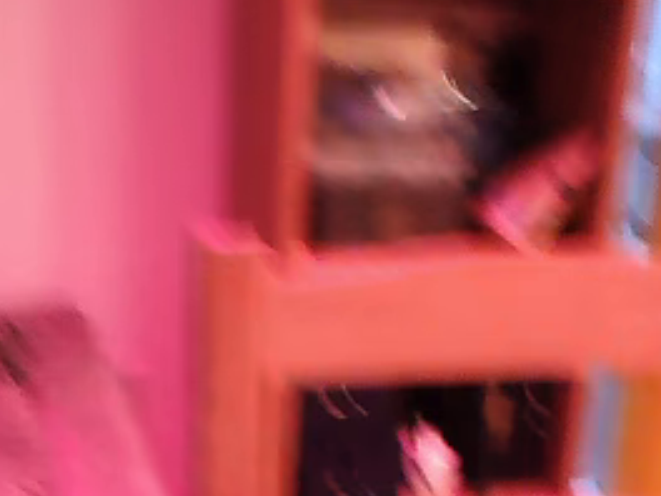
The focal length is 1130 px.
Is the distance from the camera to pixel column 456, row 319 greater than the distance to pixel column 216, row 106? No.
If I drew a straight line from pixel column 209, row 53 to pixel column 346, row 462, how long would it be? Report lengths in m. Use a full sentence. The straight-line distance between pixel column 209, row 53 and pixel column 346, row 462 is 0.51 m.
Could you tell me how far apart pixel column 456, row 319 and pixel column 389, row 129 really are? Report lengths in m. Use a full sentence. The distance separating pixel column 456, row 319 and pixel column 389, row 129 is roughly 0.79 m.
